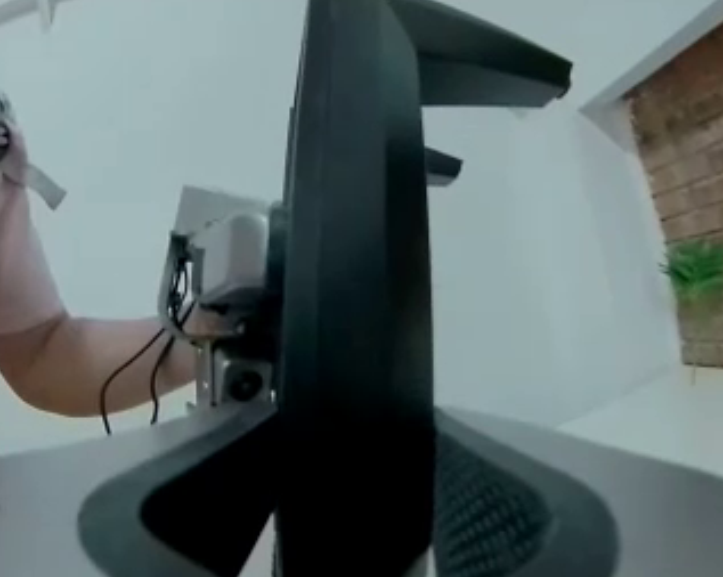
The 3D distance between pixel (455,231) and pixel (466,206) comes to 2.8 inches.
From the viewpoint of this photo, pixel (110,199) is 26.6 inches away.
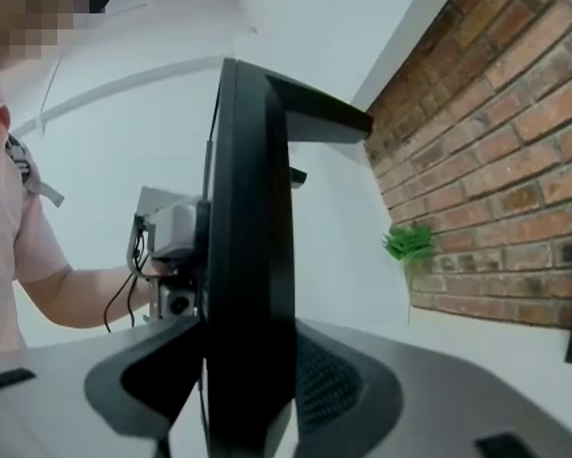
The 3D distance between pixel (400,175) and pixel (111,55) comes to 69.0 inches.
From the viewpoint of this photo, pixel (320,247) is 30.1 inches away.
